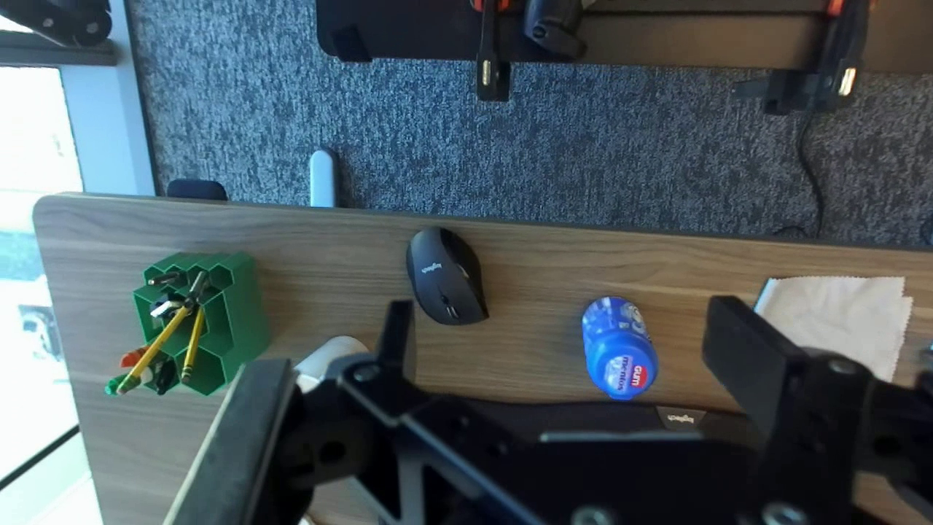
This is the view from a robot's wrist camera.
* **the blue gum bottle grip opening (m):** 0.054
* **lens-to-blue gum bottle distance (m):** 0.422
